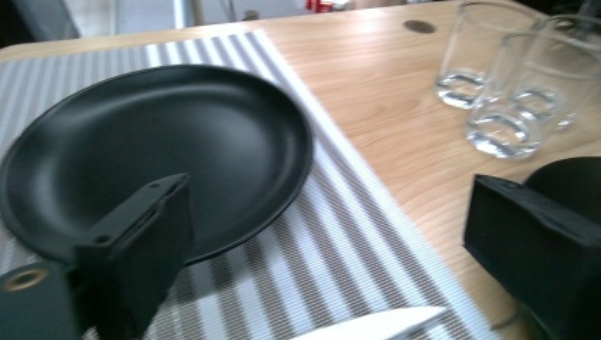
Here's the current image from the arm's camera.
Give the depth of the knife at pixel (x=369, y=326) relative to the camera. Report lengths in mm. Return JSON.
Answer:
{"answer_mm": 170}
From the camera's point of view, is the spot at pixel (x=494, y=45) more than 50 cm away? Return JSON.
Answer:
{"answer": false}
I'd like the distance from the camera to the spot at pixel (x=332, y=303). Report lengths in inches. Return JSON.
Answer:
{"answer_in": 7.1}
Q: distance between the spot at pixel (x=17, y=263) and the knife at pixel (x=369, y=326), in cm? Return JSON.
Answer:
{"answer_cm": 21.1}
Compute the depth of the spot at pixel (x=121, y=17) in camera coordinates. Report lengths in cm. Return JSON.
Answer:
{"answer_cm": 195.7}
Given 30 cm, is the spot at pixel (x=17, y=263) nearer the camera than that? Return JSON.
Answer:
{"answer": true}
